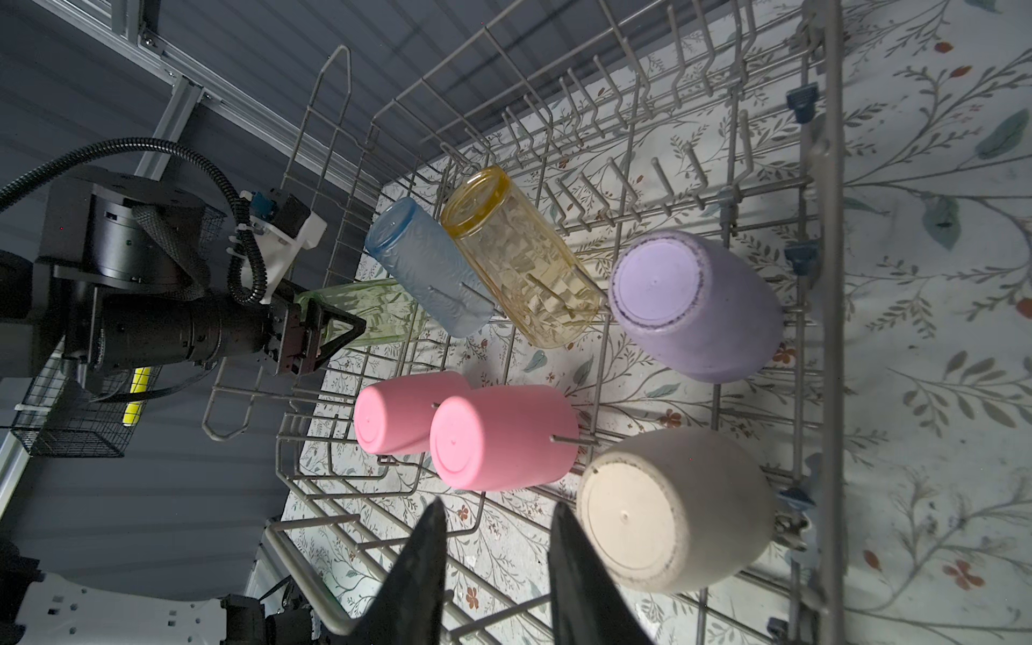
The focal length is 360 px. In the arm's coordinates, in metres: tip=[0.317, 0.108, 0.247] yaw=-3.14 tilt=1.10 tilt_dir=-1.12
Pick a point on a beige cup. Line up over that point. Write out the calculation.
Beige cup: pixel (675, 495)
Spot straight below the gripper: (502, 522)
Offset right in the picture ≈ 0.017 m
Offset up in the picture ≈ 0.009 m
Picture right, in the arm's axes = (cos(yaw), sin(yaw)) = (cos(-3.14), sin(-3.14)) = (-1.000, -0.002)
Picture up, in the arm's axes = (-sin(yaw), cos(yaw)) = (0.002, -1.000)
Move = offset right × picture right + offset up × picture up = 0.017 × (-1.000, -0.002) + 0.009 × (0.002, -1.000) = (-0.017, -0.009) m
Goal = tip + move = (0.317, 0.108) + (-0.017, -0.009) = (0.300, 0.099) m
Distance to move = √((-0.017)² + (-0.009)²) = 0.019 m
Already lined up (within 0.02 m)? 0.019 < 0.02, so yes
